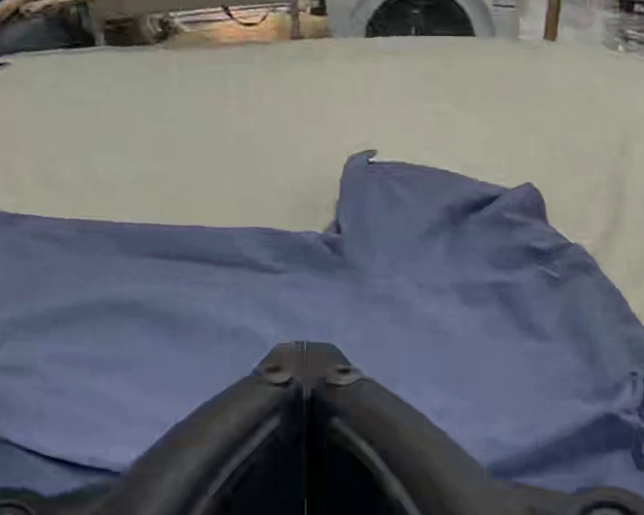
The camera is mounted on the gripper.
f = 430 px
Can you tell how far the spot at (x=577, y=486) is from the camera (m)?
Somewhere near 0.186 meters.
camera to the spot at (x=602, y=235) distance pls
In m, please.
Estimated at 0.327 meters.
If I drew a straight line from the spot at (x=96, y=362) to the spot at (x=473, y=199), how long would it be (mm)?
Around 312 millimeters.
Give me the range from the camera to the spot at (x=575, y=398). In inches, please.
It's 8.8 inches away.
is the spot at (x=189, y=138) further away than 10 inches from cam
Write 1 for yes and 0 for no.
1
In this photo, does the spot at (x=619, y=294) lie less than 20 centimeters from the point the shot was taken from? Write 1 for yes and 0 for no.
0
